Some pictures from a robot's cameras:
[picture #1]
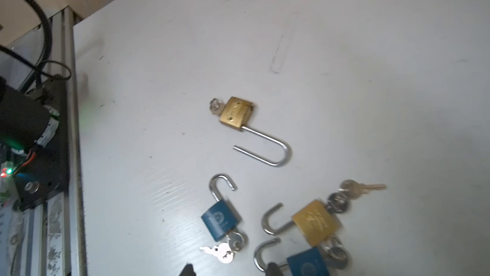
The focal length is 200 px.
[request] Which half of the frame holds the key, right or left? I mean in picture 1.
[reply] right
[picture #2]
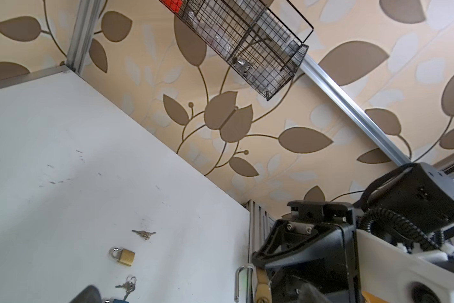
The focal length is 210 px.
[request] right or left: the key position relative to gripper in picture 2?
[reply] left
